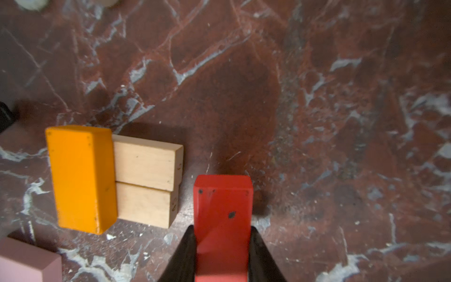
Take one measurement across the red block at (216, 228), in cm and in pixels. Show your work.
Actual span ~ 2.8 cm
Edge pixels: (194, 228), (250, 228)
Span in the image = 250 - 194 = 56 px
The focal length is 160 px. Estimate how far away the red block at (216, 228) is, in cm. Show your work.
Depth = focal length * actual span / span in the image = 160 * 2.8 / 56 = 8.0 cm
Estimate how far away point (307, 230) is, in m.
0.11
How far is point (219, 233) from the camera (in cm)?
8.1
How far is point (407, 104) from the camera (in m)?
0.09
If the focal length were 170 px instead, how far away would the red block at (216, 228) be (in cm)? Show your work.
Depth = focal length * actual span / span in the image = 170 * 2.8 / 56 = 8.5 cm
